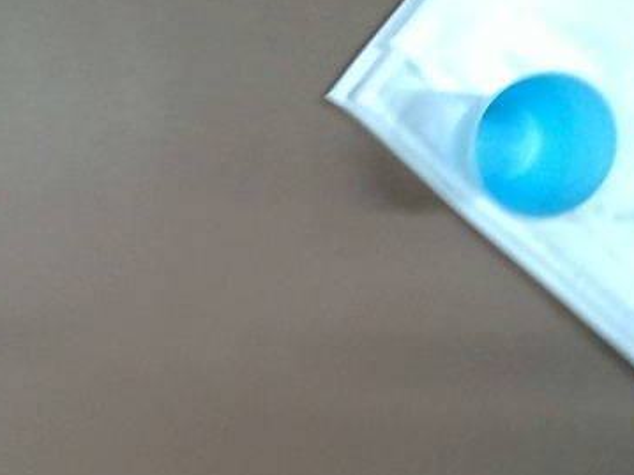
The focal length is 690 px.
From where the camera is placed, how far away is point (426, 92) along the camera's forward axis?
1.380 feet

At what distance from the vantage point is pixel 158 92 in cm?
39.6

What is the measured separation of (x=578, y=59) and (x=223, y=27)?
0.692 ft

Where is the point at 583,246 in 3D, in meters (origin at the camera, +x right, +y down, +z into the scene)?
(0.167, 0.007, 0.453)

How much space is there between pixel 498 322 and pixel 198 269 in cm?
19.3

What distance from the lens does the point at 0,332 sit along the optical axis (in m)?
0.397

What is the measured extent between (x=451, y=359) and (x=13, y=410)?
281 millimetres

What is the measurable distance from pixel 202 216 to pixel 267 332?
83 mm

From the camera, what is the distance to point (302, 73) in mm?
408

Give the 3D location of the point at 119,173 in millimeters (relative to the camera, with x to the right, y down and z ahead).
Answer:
(-116, -37, 397)

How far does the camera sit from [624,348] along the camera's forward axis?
1.522 ft

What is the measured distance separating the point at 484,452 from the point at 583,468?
6.9cm

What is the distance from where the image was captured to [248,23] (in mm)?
401

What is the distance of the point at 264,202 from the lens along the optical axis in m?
0.415

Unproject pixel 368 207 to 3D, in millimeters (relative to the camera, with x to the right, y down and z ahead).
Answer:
(30, -17, 424)

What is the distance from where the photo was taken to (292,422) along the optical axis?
0.434m

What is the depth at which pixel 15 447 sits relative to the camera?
407 mm

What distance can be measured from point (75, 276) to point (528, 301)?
11.18 inches
